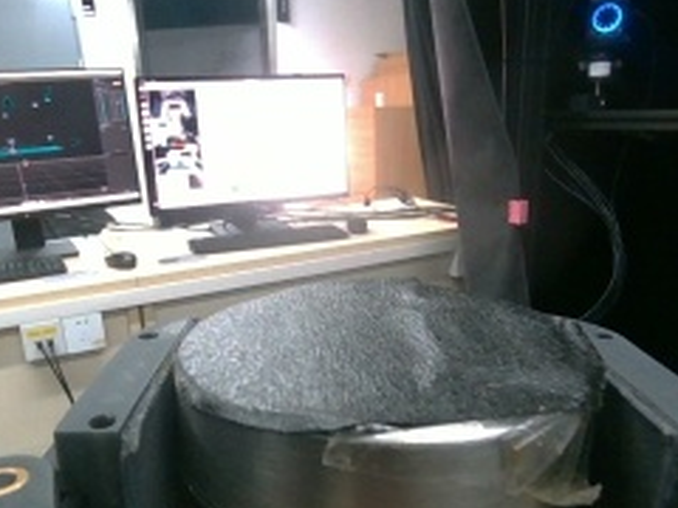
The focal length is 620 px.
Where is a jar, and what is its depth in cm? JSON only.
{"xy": [388, 399], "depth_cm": 7.3}
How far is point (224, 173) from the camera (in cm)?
171.2
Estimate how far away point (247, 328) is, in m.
0.094
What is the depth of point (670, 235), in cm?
127.6
